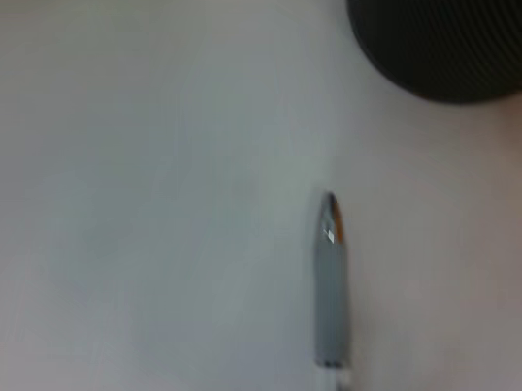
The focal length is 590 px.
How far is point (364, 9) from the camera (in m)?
0.181
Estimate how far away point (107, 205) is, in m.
0.214
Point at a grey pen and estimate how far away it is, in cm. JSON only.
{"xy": [333, 376], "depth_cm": 19.9}
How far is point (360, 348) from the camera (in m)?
0.198
